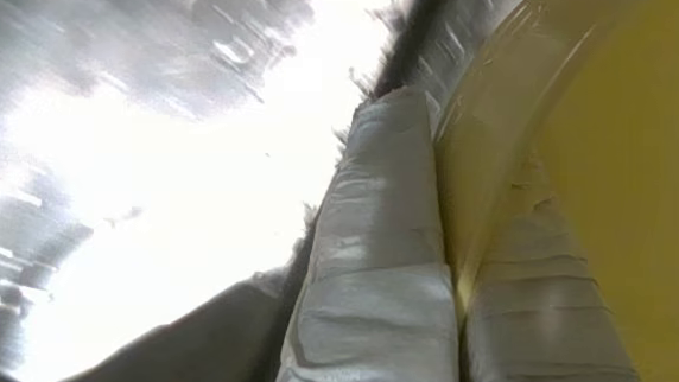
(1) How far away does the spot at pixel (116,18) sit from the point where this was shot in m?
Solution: About 0.457 meters.
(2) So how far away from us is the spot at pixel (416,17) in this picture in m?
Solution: About 0.455 meters.
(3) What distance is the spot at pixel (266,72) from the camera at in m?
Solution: About 0.457 meters.
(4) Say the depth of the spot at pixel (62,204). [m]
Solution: About 0.461 meters.
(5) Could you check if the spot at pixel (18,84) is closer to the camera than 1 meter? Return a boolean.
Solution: True
